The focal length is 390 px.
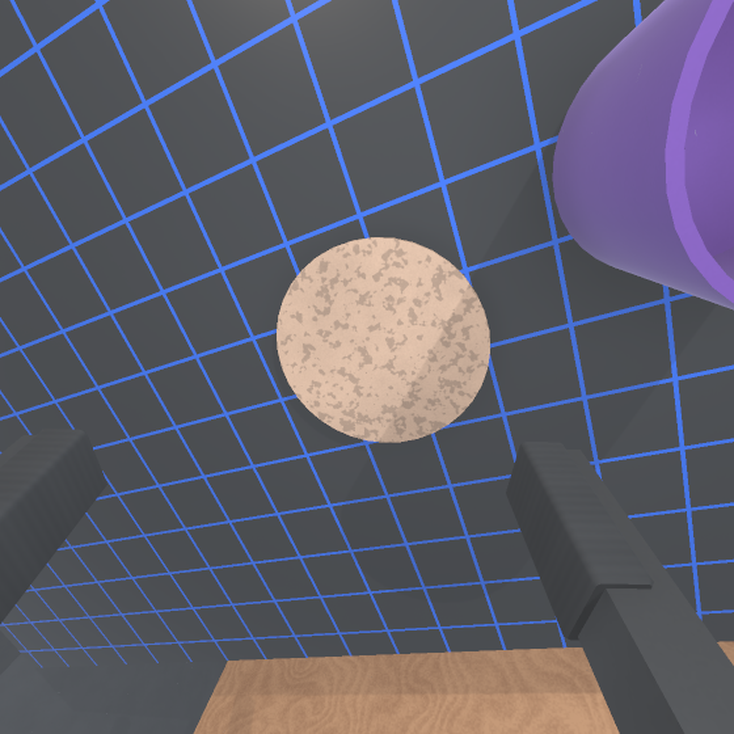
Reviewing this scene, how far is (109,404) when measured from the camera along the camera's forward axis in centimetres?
22.2

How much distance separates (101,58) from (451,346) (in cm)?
18.3

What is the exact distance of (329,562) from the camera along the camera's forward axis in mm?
238

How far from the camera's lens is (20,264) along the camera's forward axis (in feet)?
0.646

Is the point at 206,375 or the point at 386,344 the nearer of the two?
the point at 386,344

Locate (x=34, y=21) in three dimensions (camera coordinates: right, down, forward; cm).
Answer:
(-13.1, -13.7, 15.3)

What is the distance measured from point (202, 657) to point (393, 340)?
1.006 feet

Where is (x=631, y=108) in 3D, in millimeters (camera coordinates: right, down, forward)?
(56, -55, 83)

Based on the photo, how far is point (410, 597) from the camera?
23.7 cm

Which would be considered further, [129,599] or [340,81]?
[129,599]

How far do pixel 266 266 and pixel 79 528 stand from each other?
241 mm

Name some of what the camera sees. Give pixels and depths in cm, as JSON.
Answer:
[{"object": "coaster", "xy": [383, 340], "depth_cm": 17.3}]

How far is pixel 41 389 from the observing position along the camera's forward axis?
0.227 meters

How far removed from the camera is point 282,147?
0.506ft

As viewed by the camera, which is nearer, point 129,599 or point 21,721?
point 129,599

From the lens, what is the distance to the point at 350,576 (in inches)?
9.42

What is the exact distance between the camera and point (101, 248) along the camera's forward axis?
0.185m

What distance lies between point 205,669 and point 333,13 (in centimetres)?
181.5
